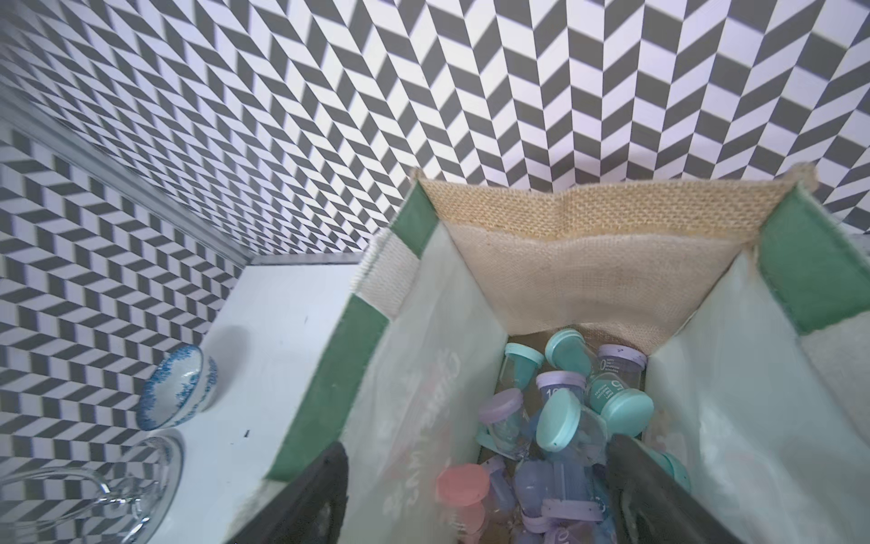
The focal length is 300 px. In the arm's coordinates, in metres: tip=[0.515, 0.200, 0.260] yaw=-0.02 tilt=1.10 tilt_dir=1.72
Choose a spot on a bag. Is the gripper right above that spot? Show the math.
Bag: at (588, 235)
Where the gripper would land: (531, 489)
Error right in the picture: about 0.062 m
Error up in the picture: about 0.098 m
Picture right, in the arm's axes = (cos(yaw), sin(yaw)) = (cos(-0.02), sin(-0.02)) = (1.000, -0.020)
Picture up, in the arm's axes = (-sin(yaw), cos(yaw)) = (0.020, 1.000)
Move = error right * picture right + error up * picture up = 0.062 * (1.000, -0.020) + 0.098 * (0.020, 1.000) = (0.064, 0.097) m
Goal = tip + move = (0.515, 0.200) + (0.064, 0.097) = (0.579, 0.297) m
Length of the move = sqrt(0.064^2 + 0.097^2) = 0.116 m
Lined up (within 0.02 m)? 0.116 >= 0.02, so no
